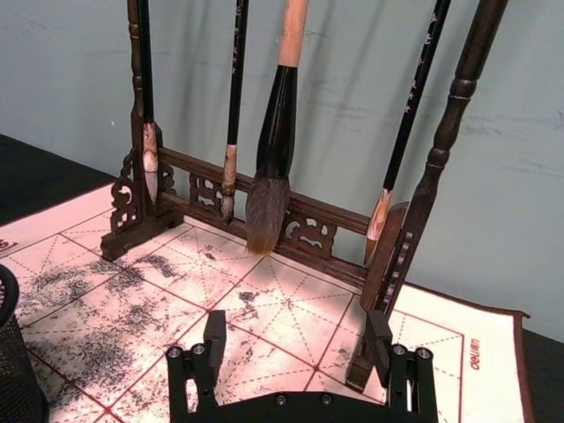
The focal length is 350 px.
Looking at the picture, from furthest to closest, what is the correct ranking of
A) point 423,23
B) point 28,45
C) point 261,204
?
point 28,45
point 423,23
point 261,204

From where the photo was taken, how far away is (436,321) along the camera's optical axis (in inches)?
12.18

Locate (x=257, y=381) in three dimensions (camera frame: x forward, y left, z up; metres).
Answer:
(0.241, 0.018, -0.118)

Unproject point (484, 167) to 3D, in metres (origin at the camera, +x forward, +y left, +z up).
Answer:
(0.296, -0.174, 0.038)

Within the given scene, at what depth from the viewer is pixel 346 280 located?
0.886 ft

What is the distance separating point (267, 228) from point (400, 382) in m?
0.145

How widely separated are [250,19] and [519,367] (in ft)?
1.260

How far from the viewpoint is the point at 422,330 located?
0.980 ft

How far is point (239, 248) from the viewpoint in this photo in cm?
37.5

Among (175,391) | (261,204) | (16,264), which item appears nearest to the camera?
(175,391)

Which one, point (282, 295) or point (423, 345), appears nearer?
point (423, 345)

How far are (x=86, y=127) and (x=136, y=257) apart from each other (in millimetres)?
248

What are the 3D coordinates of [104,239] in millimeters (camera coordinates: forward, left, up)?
(330, 171, -26)

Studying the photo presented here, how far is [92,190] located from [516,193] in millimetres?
466

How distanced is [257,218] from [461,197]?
19.1 cm

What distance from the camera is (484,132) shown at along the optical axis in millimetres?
287

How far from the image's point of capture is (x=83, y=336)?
0.255 m

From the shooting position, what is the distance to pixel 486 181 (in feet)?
0.981

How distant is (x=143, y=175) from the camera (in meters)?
0.331

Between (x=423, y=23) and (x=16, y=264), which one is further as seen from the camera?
(x=16, y=264)

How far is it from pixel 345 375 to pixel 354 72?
25.5 cm

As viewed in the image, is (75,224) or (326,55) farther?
(75,224)

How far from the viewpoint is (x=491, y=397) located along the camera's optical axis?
0.807 feet
